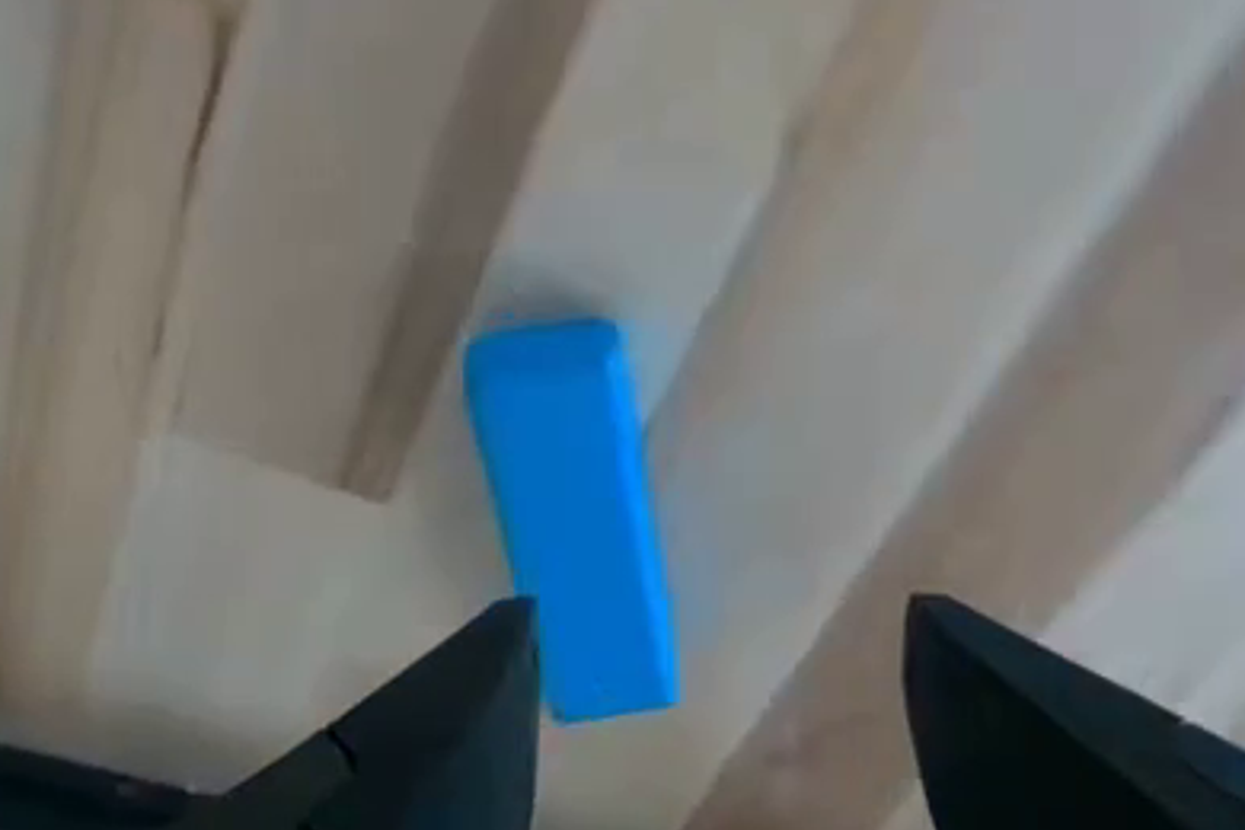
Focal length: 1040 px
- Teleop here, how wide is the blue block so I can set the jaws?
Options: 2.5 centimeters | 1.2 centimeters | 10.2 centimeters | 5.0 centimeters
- 2.5 centimeters
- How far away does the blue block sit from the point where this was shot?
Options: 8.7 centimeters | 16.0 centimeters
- 16.0 centimeters
